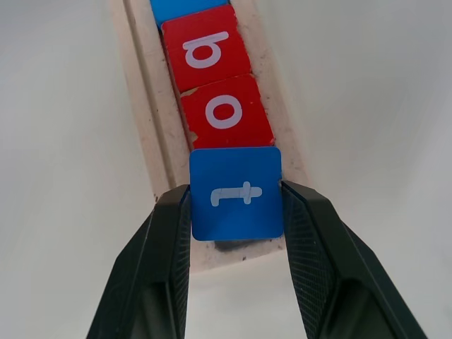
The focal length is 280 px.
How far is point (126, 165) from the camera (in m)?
0.119
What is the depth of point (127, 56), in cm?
11.9
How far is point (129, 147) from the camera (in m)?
0.120
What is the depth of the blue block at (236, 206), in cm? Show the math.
True span ≈ 3.0 cm
Opposite edges: (234, 148), (238, 239)
Apparent span = √((238 - 234)² + (239 - 148)²) = 91 px
Distance = focal length · true span / apparent span = 280 · 3.0 / 91 = 9.2 cm
